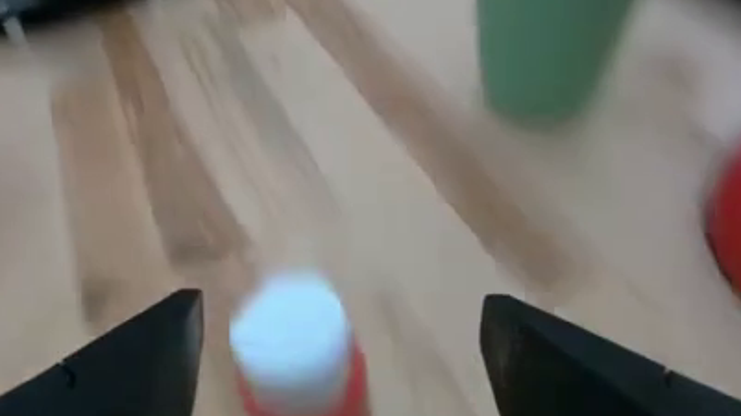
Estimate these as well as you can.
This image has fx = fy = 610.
Query: What's the spacing between the jaw tips and the red bottle at (302,378)? No need to be exact.
Result: My estimate: 26 mm.
